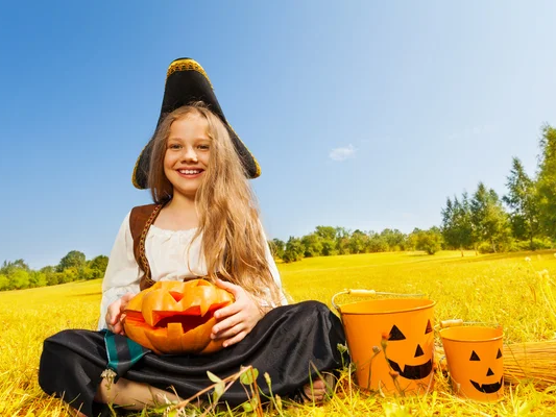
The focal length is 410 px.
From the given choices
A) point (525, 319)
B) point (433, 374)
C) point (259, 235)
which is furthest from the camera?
point (525, 319)

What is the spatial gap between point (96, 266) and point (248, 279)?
19488 mm

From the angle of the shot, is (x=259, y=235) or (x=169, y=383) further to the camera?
(x=259, y=235)

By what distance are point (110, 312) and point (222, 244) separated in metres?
0.77

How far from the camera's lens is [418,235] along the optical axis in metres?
44.5

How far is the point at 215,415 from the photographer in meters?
1.75

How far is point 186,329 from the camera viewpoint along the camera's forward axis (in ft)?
6.79

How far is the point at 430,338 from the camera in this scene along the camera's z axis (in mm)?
2134

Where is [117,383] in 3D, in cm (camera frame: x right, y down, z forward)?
(-81, 89, 205)

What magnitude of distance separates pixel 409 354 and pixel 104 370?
1.51m

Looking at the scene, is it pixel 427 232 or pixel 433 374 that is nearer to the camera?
pixel 433 374

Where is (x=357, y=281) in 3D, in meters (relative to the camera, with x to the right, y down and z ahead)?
(2.05, 1.91, 10.74)

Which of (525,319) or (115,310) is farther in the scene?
(525,319)

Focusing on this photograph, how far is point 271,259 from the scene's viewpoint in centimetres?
293

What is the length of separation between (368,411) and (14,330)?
4004 mm

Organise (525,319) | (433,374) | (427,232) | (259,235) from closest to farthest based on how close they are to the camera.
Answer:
(433,374) < (259,235) < (525,319) < (427,232)

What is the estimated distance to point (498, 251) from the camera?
128 ft

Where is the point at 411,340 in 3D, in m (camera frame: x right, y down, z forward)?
(0.66, 0.65, 2.05)

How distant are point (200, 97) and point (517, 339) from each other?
9.97 feet

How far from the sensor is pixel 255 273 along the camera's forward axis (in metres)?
2.72

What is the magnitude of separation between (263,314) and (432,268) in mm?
12120

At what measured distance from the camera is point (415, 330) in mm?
2064

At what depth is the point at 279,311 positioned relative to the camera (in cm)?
230
